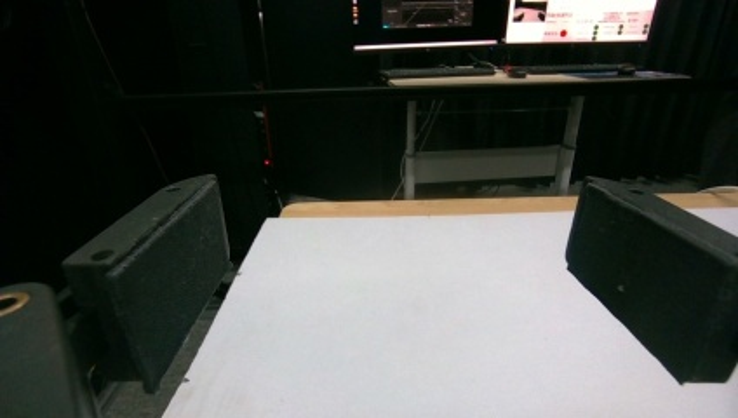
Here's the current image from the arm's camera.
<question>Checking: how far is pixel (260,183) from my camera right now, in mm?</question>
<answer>around 1540 mm</answer>
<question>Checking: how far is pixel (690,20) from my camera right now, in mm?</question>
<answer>around 1967 mm</answer>
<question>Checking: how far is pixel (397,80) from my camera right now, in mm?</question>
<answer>around 1409 mm</answer>
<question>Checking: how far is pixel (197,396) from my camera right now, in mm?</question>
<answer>around 236 mm</answer>
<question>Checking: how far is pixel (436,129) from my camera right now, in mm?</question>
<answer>around 2221 mm</answer>
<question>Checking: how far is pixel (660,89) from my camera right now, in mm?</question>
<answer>around 1150 mm</answer>
